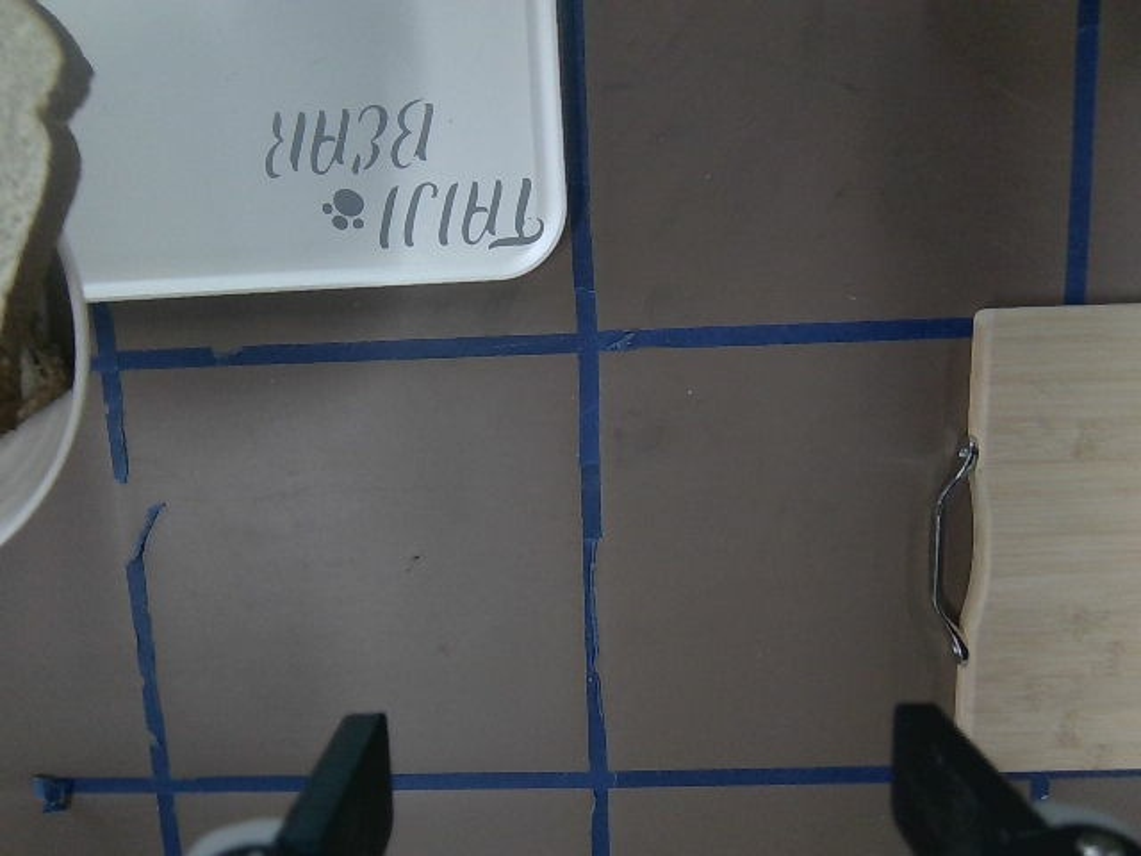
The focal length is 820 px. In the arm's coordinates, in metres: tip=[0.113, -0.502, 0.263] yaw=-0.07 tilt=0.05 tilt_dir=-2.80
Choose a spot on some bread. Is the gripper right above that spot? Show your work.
Bread: at (45, 72)
Spot straight below the gripper: (622, 483)
Error right in the image ≈ -0.166 m
Error up in the image ≈ 0.155 m
Image right, in the arm's axes = (cos(yaw), sin(yaw)) = (cos(-0.07), sin(-0.07)) = (0.998, -0.070)
Image up, in the arm's axes = (-sin(yaw), cos(yaw)) = (0.070, 0.998)
Move = error right * image right + error up * image up = -0.166 * (0.998, -0.070) + 0.155 * (0.070, 0.998) = (-0.155, 0.166) m
Goal = tip + move = (0.113, -0.502) + (-0.155, 0.166) = (-0.042, -0.336) m
Length of the move = sqrt((-0.155)^2 + 0.166^2) = 0.227 m
Lined up (within 0.02 m)? 0.227 >= 0.02, so no
